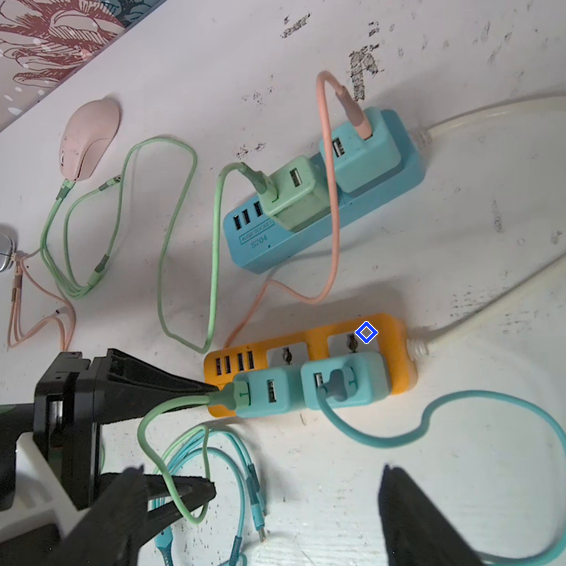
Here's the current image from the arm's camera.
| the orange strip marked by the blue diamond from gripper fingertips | 166mm |
